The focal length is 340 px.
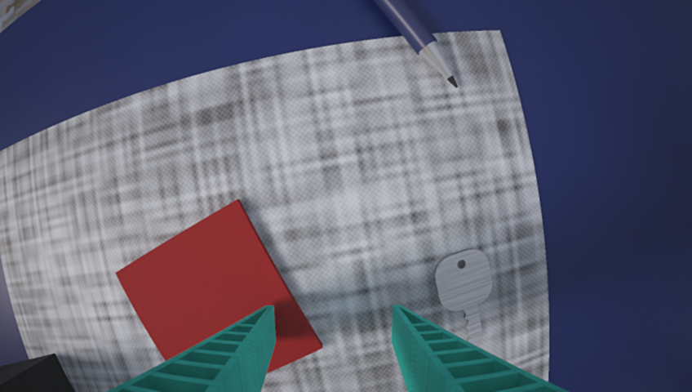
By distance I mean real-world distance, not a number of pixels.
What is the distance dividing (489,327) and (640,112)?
15.9 cm

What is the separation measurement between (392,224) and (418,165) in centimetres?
2.8

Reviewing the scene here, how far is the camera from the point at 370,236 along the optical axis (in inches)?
5.64

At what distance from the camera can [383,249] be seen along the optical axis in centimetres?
14.4

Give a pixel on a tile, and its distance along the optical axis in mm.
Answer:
(215, 287), 137 mm

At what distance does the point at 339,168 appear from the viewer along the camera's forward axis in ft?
0.47

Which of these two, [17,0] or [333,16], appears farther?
[17,0]

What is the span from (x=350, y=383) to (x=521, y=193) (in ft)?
0.39

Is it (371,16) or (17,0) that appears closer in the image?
(371,16)

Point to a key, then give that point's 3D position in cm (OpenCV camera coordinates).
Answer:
(464, 287), at (5.2, 4.0, 14.2)

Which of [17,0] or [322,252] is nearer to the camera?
[322,252]

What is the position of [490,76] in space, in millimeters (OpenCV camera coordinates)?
(68, -56, 146)

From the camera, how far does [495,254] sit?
146mm

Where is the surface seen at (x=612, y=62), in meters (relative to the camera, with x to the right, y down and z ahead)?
(0.157, -0.079, 0.150)

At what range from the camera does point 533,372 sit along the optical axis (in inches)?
5.78

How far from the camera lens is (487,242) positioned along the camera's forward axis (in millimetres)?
145

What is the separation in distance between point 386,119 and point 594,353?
0.18 meters

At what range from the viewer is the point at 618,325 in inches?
5.90

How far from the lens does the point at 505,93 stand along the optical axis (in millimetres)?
146
